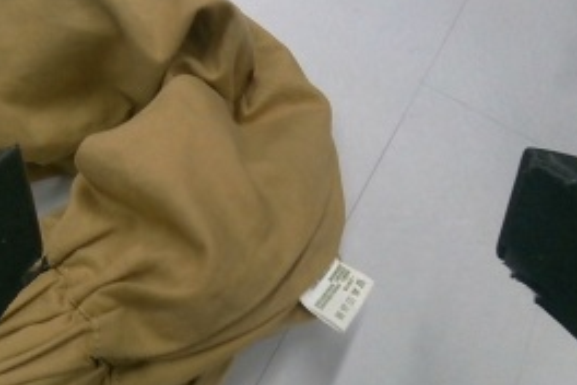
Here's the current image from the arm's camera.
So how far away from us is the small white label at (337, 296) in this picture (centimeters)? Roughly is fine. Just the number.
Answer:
16
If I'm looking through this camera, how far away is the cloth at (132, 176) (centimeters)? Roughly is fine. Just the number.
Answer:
15
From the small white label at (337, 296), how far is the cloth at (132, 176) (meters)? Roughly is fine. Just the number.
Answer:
0.08
